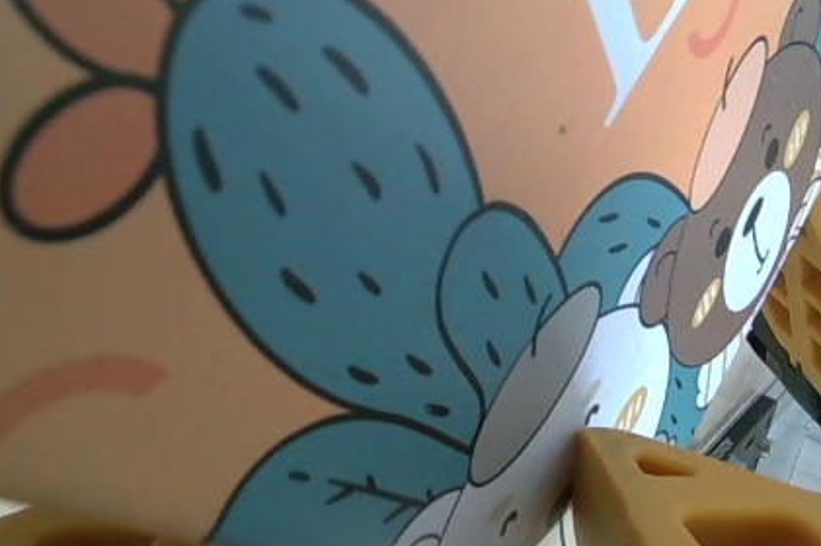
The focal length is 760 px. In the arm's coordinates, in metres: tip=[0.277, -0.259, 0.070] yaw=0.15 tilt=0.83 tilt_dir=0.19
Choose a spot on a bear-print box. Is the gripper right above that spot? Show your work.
Bear-print box: at (311, 119)
Spot straight below the gripper: (412, 465)
Gap right in the image: about -0.023 m
Gap up in the image: about 0.054 m
Image right, in the arm's axes = (cos(yaw), sin(yaw)) = (cos(0.15), sin(0.15)) = (0.989, 0.149)
Image up, in the arm's axes = (-sin(yaw), cos(yaw)) = (-0.149, 0.989)
Move = gap right * image right + gap up * image up = -0.023 * (0.989, 0.149) + 0.054 * (-0.149, 0.989) = (-0.031, 0.050) m
Target = tip + move = (0.277, -0.259) + (-0.031, 0.050) = (0.246, -0.209) m
Distance to move = sqrt((-0.031)^2 + 0.050^2) = 0.059 m
Lined up (within 0.02 m)? 0.059 >= 0.02, so no
